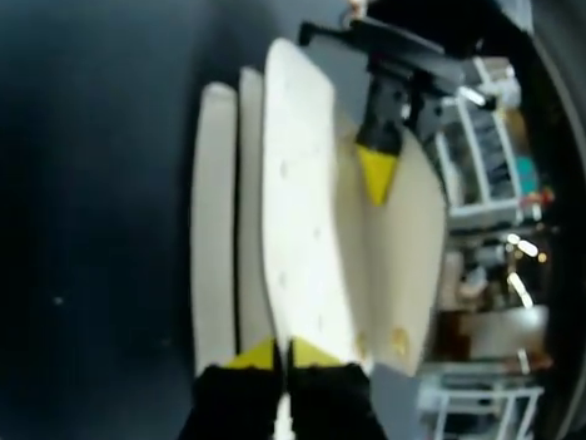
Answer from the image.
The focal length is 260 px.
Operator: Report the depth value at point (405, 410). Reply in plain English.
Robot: Relative to the camera, point (405, 410) sits at a depth of 14.9 in.
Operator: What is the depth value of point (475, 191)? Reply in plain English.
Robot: The distance from the camera to point (475, 191) comes out to 89.8 in.
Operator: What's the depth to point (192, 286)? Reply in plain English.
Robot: Seen from the camera, point (192, 286) lies at a depth of 4.9 in.
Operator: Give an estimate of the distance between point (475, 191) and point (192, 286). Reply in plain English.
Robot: The Euclidean distance from point (475, 191) to point (192, 286) measures 114.8 in.
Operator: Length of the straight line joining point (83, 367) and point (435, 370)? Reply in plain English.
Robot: The segment joining point (83, 367) and point (435, 370) has a length of 147.4 in.
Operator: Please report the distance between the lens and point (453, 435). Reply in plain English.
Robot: The scene depth at point (453, 435) is 91.7 in.
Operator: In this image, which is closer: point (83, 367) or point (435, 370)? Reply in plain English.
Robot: In this photo, of point (83, 367) and point (435, 370), the one closer to the camera is point (83, 367).
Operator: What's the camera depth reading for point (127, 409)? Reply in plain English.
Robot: Point (127, 409) is at a depth of 3.2 in.
